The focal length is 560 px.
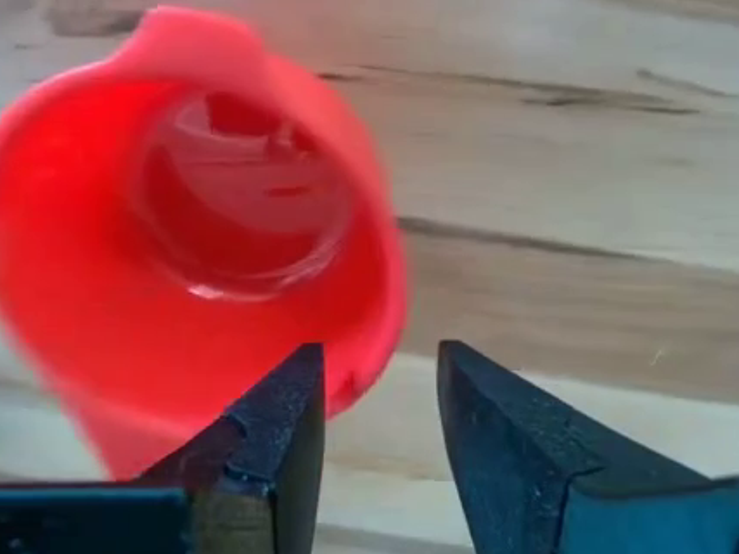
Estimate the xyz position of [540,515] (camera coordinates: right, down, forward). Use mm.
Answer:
(20, 28, 67)

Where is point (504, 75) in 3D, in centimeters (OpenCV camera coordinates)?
(3.0, -4.5, 12.6)

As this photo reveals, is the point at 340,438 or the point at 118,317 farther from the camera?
the point at 340,438

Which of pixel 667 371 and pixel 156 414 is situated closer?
pixel 156 414

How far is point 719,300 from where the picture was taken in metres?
0.16

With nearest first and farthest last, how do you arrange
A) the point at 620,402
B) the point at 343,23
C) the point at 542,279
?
the point at 343,23 < the point at 542,279 < the point at 620,402

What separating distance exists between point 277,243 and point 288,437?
0.08 meters

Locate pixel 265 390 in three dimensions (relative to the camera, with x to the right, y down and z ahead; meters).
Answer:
(-0.015, 0.016, 0.081)

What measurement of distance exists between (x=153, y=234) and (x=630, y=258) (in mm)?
123

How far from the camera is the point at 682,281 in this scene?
154 millimetres

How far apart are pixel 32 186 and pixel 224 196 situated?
44mm

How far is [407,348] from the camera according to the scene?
16.9 centimetres

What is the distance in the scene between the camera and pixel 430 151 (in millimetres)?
136

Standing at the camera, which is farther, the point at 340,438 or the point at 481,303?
the point at 340,438

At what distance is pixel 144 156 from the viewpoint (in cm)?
12.8

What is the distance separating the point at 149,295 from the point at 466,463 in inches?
3.39

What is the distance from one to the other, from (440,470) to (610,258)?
9.3 cm

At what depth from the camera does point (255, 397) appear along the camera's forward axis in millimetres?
79

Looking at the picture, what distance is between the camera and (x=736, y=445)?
18.6 centimetres

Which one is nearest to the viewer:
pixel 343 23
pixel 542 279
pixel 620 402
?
pixel 343 23

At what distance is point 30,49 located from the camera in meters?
0.12

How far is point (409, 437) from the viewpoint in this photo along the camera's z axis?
0.619ft

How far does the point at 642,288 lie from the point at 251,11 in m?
0.12
